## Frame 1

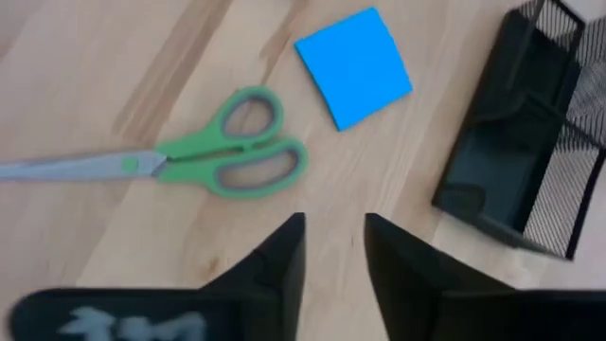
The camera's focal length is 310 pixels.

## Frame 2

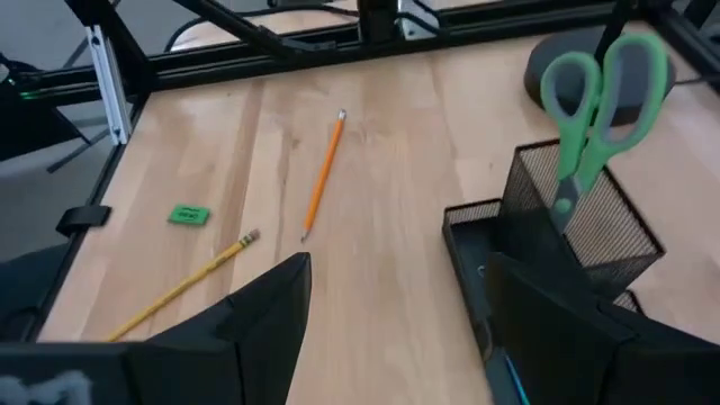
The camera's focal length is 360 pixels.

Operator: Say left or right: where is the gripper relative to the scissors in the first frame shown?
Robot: right
